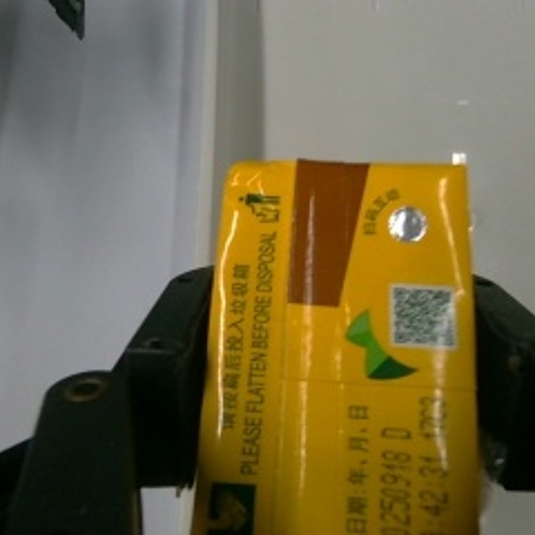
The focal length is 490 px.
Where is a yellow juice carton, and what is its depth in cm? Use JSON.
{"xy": [337, 440], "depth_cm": 5.9}
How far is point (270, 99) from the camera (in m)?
0.211
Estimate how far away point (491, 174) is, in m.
0.201
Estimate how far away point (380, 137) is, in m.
0.206
